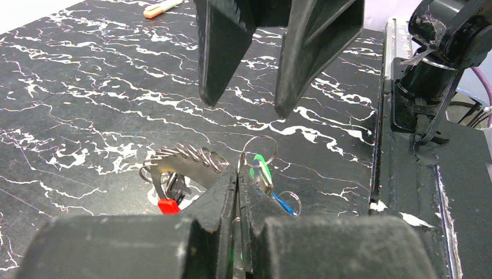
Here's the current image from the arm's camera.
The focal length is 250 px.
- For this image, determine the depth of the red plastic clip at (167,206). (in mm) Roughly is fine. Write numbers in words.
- One hundred eighty-eight millimetres
